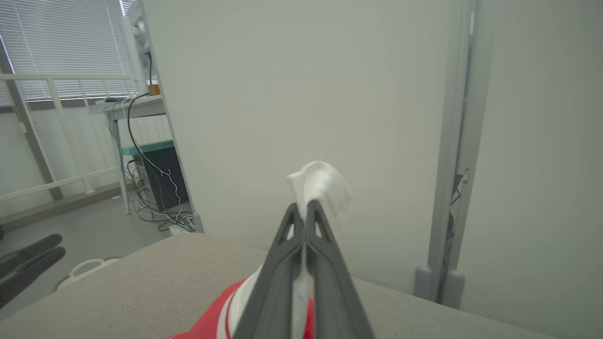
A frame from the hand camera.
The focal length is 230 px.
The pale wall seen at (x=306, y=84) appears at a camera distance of 61 centimeters.
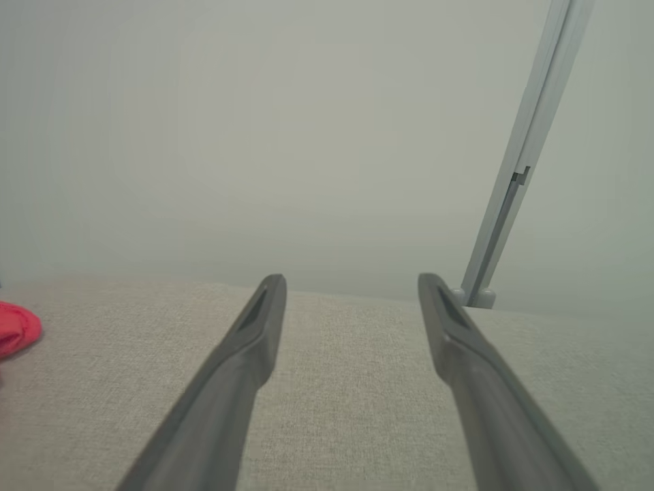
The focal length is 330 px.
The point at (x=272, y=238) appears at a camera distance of 65 centimeters.
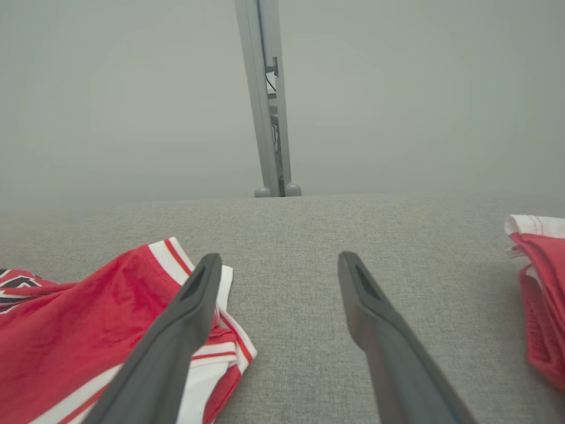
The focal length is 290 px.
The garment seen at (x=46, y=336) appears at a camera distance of 16 centimeters.
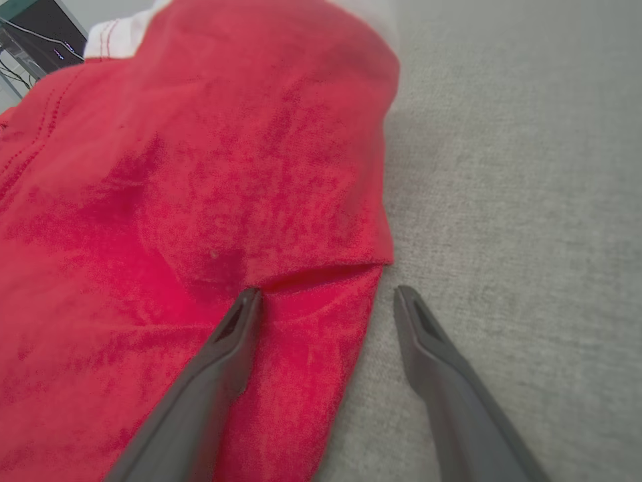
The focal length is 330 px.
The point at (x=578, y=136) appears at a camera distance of 10 centimeters.
